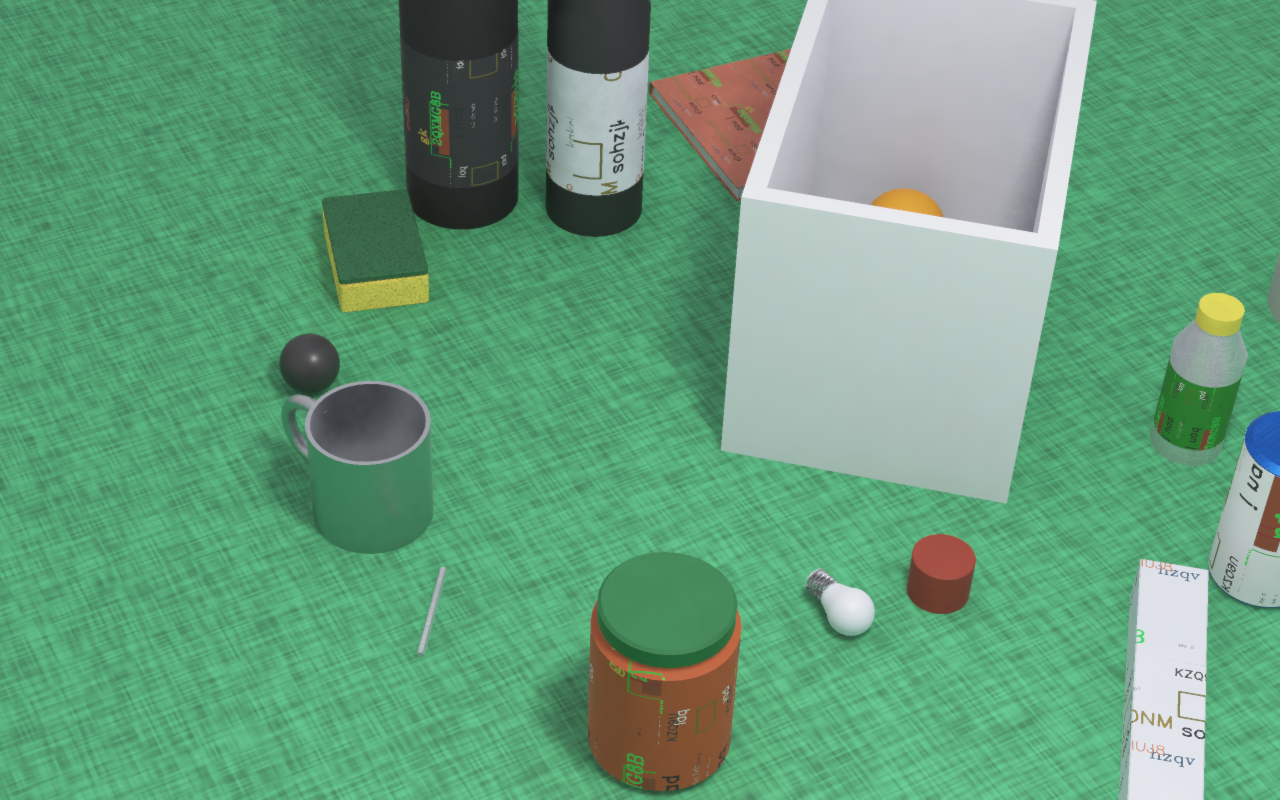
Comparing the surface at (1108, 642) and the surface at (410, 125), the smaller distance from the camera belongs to the surface at (1108, 642).
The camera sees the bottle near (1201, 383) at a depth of 1.53m.
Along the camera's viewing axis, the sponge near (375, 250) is 1.67m out.
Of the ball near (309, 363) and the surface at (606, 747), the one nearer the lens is the surface at (606, 747).
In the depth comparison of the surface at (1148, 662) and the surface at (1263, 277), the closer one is the surface at (1148, 662).
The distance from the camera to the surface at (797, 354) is 1.50m.
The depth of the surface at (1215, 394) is 1.53m.
